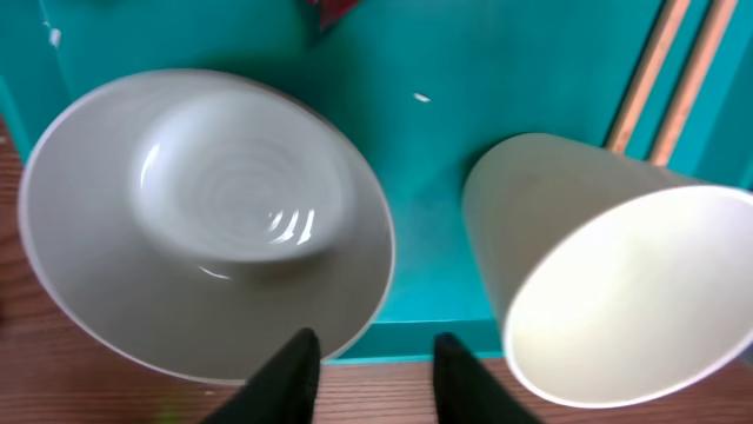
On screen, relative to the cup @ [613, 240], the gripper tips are lower.
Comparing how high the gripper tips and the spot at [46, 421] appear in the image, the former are higher.
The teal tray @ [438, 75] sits 0.15 m from the camera.
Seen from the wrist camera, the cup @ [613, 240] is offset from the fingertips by 0.09 m right.
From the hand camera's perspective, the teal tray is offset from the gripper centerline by 0.05 m up.
